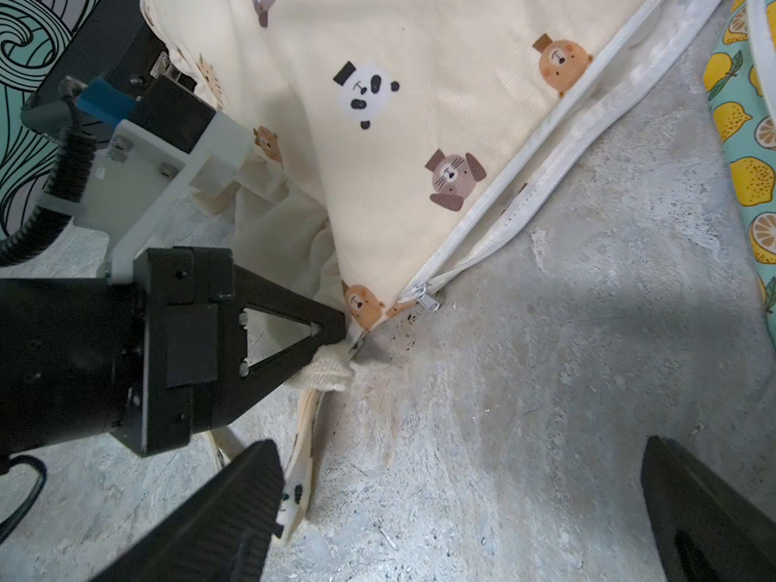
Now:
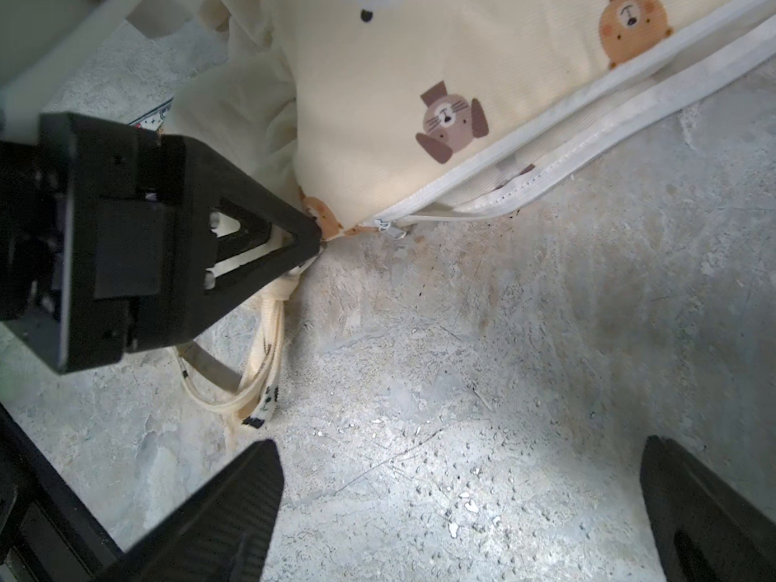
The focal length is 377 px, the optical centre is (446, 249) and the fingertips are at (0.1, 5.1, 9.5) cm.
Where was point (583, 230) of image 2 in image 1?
[466, 354]
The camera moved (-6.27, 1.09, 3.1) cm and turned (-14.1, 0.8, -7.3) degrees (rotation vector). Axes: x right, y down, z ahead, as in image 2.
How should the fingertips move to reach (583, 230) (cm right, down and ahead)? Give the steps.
Match in image 1: (466, 354)
Lens distortion: small
Without the rotation = (466, 354) rotated by (14.1, -0.8, 7.3) degrees = (453, 260)
Parallax in x = 453 − 583 = -130 px
Pixels from centre = 453 − 446 = 7 px
Depth = (focal length × move right − pixels from centre × move ahead) / parallax = (377 × (-6.27) − 7 × 3.1) / (-130) = (-2363.79 − 21.7) / (-130) = -2385.49 / (-130) = 18.3 cm
Right of the camera = (x − centre x) × depth / focal length = (583 − 446) × 18.3 / 377 = 6.7 cm
Down from the camera = (y − centre y) × depth / focal length = (230 − 249) × 18.3 / 377 = -0.9 cm
Offset = (right, down, depth) − fingertips = (6.7, -0.9, 18.3) − (0.1, 5.1, 9.5) = (6.6, -6.0, 8.8) cm
Is that point where the fingertips would close? no
